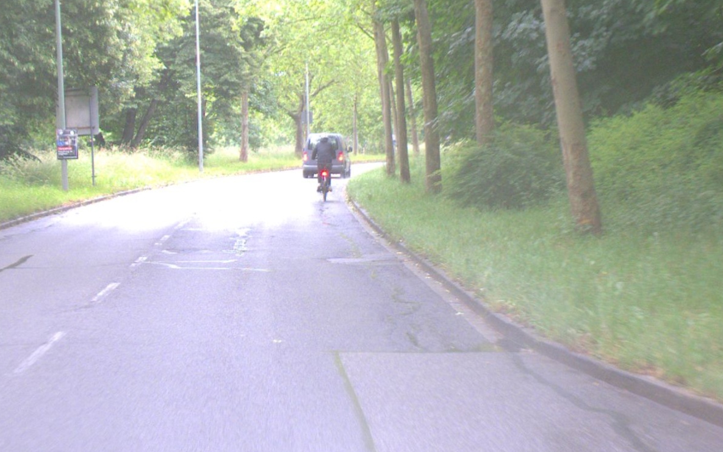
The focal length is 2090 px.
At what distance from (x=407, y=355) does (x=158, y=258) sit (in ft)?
42.0

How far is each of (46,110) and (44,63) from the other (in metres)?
1.48

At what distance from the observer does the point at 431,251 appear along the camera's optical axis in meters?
27.5

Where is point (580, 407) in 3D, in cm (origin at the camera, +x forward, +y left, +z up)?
(1252, -130, -107)

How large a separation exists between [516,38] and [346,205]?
42.7ft

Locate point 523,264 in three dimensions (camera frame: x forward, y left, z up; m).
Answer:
(21.22, -1.64, -0.39)

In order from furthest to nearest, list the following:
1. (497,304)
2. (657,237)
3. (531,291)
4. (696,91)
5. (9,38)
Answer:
(9,38)
(696,91)
(657,237)
(497,304)
(531,291)

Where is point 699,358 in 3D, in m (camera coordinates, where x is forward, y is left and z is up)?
(12.14, -1.95, -0.76)

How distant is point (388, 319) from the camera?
61.1 ft

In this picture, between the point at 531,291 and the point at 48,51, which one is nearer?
the point at 531,291

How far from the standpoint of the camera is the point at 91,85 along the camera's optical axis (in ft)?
230

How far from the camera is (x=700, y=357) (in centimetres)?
1217

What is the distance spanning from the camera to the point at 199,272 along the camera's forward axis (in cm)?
2540

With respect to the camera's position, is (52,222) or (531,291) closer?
(531,291)

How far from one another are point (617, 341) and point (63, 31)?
5123 centimetres

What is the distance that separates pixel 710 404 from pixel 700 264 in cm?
688

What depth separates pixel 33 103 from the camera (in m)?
63.4

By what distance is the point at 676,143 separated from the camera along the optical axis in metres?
29.9

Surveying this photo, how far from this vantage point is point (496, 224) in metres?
28.7

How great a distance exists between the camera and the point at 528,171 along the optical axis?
1276 inches

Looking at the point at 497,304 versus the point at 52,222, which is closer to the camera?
the point at 497,304

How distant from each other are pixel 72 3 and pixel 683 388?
54727 mm

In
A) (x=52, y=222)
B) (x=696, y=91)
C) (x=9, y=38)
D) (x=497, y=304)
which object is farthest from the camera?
(x=9, y=38)
